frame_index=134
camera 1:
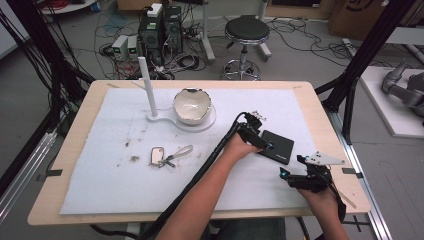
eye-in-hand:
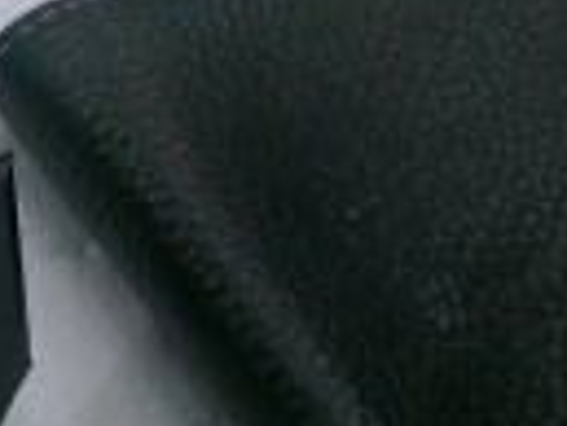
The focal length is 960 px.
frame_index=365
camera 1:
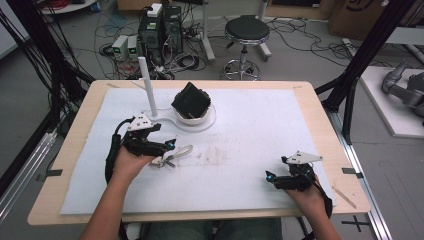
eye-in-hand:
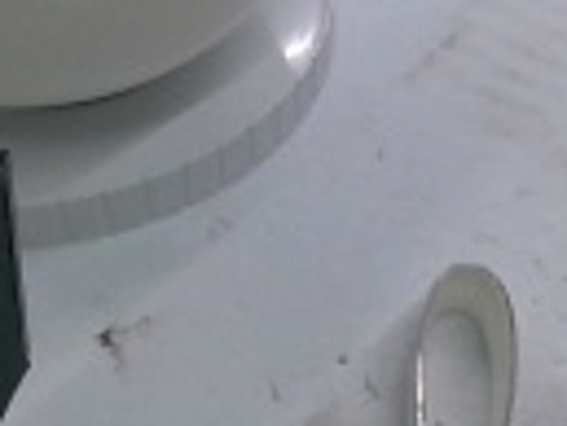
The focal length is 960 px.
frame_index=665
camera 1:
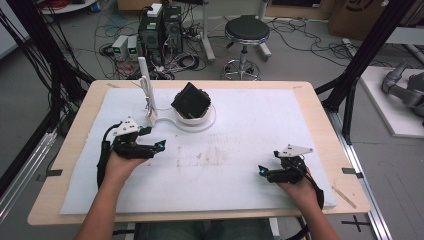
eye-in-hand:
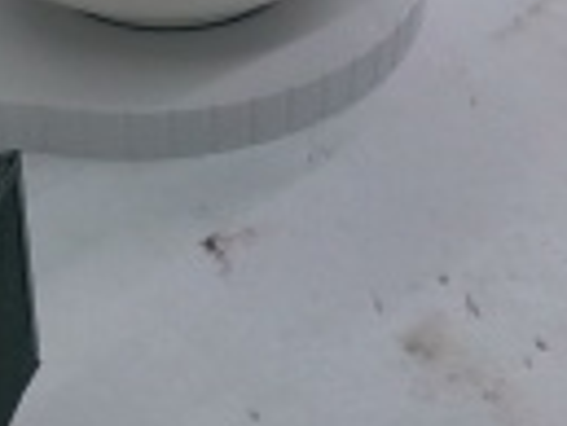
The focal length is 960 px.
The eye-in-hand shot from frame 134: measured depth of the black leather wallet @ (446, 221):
117 millimeters.
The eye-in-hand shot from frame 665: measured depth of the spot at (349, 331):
202 millimeters.
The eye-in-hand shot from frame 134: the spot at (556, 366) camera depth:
113 millimeters.
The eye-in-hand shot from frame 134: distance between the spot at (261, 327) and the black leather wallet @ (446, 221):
29 millimeters.
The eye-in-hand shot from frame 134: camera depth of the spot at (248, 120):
116 millimeters.
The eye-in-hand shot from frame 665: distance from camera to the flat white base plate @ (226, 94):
231 millimeters.
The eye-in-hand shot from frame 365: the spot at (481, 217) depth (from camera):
236 millimeters.
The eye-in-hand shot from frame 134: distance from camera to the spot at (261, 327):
103 millimeters.
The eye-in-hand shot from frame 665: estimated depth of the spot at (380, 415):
189 millimeters.
